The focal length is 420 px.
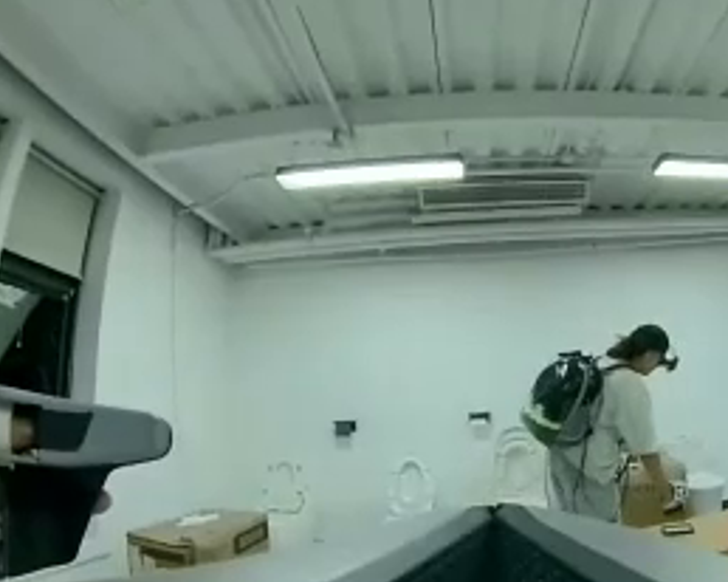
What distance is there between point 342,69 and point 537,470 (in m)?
2.933

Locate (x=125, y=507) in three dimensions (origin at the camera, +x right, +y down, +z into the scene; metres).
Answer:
(-1.619, 1.352, 2.626)

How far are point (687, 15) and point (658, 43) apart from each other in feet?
0.724

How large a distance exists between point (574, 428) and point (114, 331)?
9.367 ft

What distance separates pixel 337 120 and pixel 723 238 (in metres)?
3.573

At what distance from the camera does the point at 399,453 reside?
11.175ft

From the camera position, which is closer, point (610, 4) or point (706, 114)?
point (610, 4)

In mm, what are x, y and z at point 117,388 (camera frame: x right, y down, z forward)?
(-1645, 613, 2787)

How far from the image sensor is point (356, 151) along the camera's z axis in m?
2.965

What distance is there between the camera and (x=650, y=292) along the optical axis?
314.6 cm

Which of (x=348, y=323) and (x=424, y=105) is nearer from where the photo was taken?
(x=424, y=105)

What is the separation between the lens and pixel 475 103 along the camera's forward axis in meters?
2.234

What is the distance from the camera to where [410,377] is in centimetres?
353.2

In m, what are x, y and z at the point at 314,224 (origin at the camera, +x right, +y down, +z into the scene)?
(-0.467, -0.614, 4.096)

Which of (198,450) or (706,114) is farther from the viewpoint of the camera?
(198,450)

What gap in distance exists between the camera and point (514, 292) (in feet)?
11.379

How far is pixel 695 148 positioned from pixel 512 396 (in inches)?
96.56

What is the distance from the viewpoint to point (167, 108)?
2.611m

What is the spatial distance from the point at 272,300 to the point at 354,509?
1945 millimetres

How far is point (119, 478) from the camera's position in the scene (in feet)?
8.696

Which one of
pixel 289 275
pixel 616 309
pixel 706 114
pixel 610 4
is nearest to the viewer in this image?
pixel 610 4

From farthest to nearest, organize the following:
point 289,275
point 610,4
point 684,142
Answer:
point 289,275 → point 684,142 → point 610,4

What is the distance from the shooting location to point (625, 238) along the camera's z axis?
3.285 m
